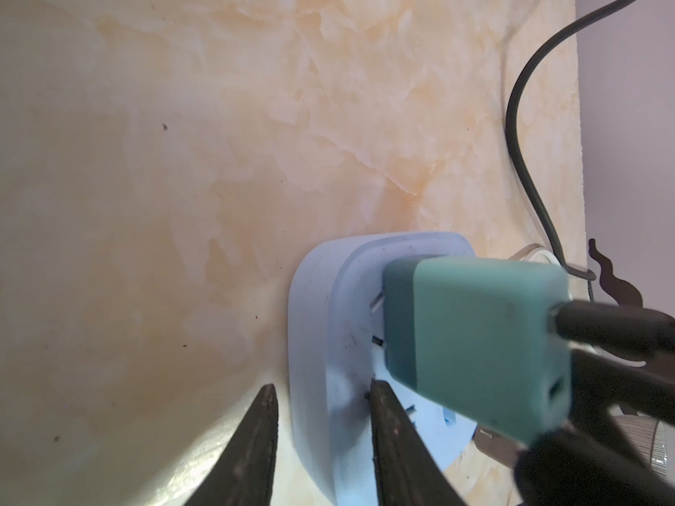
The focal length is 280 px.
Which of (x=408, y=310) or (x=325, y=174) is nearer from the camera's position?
(x=408, y=310)

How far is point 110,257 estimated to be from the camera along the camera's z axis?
0.078m

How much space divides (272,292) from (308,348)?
0.026 meters

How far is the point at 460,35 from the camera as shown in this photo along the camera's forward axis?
0.191 m

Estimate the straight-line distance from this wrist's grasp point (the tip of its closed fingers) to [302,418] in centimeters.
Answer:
1.3

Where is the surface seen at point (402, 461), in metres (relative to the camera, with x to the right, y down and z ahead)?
(0.014, 0.043, 0.065)

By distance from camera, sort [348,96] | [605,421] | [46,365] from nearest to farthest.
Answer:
[46,365] < [605,421] < [348,96]

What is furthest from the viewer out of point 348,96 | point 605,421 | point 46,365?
point 348,96

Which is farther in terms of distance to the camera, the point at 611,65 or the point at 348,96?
the point at 611,65

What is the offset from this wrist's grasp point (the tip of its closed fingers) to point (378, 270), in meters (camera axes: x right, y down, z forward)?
(0.021, -0.042, 0.006)

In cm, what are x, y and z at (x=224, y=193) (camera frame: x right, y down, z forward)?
(-4.1, -2.0, 9.8)

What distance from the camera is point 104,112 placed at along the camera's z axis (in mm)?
76

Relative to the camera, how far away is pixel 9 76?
0.064 m

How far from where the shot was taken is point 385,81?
0.147 m

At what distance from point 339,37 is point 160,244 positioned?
11.5 cm

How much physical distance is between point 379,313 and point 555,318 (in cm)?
4.9

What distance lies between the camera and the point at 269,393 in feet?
0.290

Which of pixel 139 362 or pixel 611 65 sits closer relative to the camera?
pixel 139 362

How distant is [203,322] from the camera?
0.094 m

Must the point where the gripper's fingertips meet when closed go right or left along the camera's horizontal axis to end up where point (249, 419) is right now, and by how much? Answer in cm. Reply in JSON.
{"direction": "left", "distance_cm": 1.7}

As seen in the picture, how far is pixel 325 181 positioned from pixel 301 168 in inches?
0.51

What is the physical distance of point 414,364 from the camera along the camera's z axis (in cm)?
9.3

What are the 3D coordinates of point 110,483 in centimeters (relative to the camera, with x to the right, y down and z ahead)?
(-6.6, 6.3, 7.9)

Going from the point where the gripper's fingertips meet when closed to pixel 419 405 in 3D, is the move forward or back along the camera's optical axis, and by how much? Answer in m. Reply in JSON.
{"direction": "forward", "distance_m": 0.021}

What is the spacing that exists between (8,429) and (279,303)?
78 millimetres

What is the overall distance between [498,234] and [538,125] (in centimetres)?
12.8

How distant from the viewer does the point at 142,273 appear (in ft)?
0.272
